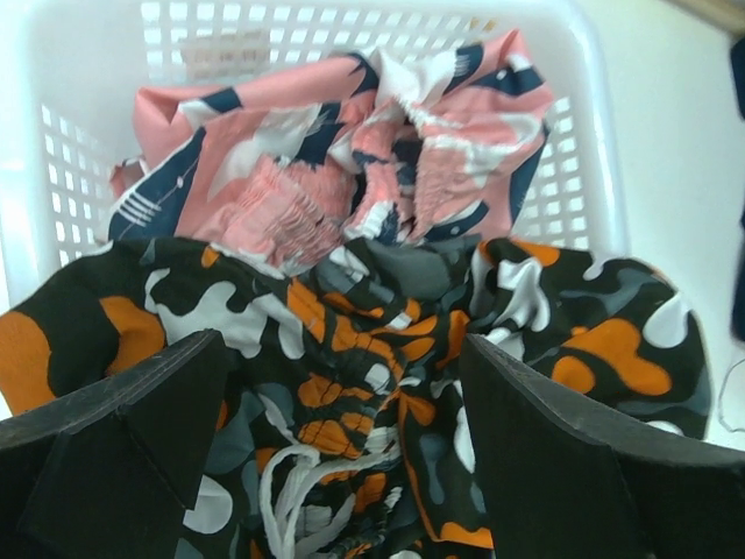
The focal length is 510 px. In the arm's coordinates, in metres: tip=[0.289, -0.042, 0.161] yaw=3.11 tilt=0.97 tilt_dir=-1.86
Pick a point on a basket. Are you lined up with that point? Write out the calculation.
Basket: pixel (70, 51)
Where the gripper would land if lowered vertically: (299, 331)
Error right in the picture ~ -0.090 m
Error up in the picture ~ 0.115 m
Picture right, in the arm's axes = (cos(yaw), sin(yaw)) = (cos(3.11), sin(3.11)) = (-1.000, 0.032)
Picture up, in the arm's axes = (-sin(yaw), cos(yaw)) = (-0.032, -1.000)
Move = error right * picture right + error up * picture up = -0.090 * (-1.000, 0.032) + 0.115 * (-0.032, -1.000) = (0.086, -0.118) m
Target = tip + move = (0.289, -0.042) + (0.086, -0.118) = (0.375, -0.160) m
Distance to move = sqrt(0.086**2 + (-0.118)**2) = 0.146 m
Lined up (within 0.02 m)? 0.146 >= 0.02, so no
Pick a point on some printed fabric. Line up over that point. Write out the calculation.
Printed fabric: pixel (371, 146)
Where the gripper would land if lowered vertically: (299, 331)
Error right in the picture ~ 0.044 m
Error up in the picture ~ 0.088 m
Picture right, in the arm's axes = (cos(yaw), sin(yaw)) = (cos(3.11), sin(3.11)) = (-1.000, 0.032)
Picture up, in the arm's axes = (-sin(yaw), cos(yaw)) = (-0.032, -1.000)
Move = error right * picture right + error up * picture up = 0.044 * (-1.000, 0.032) + 0.088 * (-0.032, -1.000) = (-0.047, -0.087) m
Target = tip + move = (0.289, -0.042) + (-0.047, -0.087) = (0.242, -0.129) m
Distance to move = sqrt((-0.047)**2 + (-0.087)**2) = 0.099 m
Already lined up (within 0.02 m)? 0.099 >= 0.02, so no
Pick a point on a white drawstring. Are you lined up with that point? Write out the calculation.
White drawstring: pixel (310, 471)
Where the gripper would land if lowered vertically: (299, 331)
Error right in the picture ~ 0.008 m
Error up in the picture ~ -0.058 m
Picture right, in the arm's axes = (cos(yaw), sin(yaw)) = (cos(3.11), sin(3.11)) = (-1.000, 0.032)
Picture up, in the arm's axes = (-sin(yaw), cos(yaw)) = (-0.032, -1.000)
Move = error right * picture right + error up * picture up = 0.008 * (-1.000, 0.032) + (-0.058) * (-0.032, -1.000) = (-0.006, 0.058) m
Target = tip + move = (0.289, -0.042) + (-0.006, 0.058) = (0.283, 0.016) m
Distance to move = sqrt((-0.006)**2 + 0.058**2) = 0.058 m
Lined up (within 0.02 m)? 0.058 >= 0.02, so no
